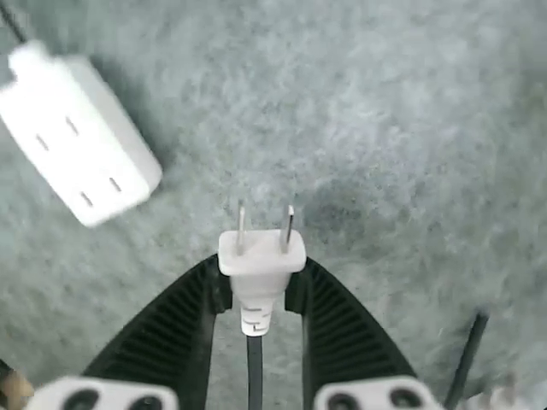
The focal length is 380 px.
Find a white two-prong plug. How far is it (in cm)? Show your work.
Location: (261, 249)
Opposite edges: (220, 269), (302, 269)
Apparent span = 302 - 220 = 82 px
Actual span ≈ 2.5 cm
Depth = focal length · actual span / apparent span = 380 · 2.5 / 82 = 11.6 cm
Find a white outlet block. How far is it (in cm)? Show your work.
Location: (76, 141)
Opposite edges: (28, 159), (117, 99)
Apparent span = √((117 - 28)² + (159 - 99)²) = 107 px
Actual span ≈ 3.4 cm
Depth = focal length · actual span / apparent span = 380 · 3.4 / 107 = 12.1 cm
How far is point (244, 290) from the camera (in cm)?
12.3
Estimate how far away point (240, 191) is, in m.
0.15
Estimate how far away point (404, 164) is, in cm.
14.6
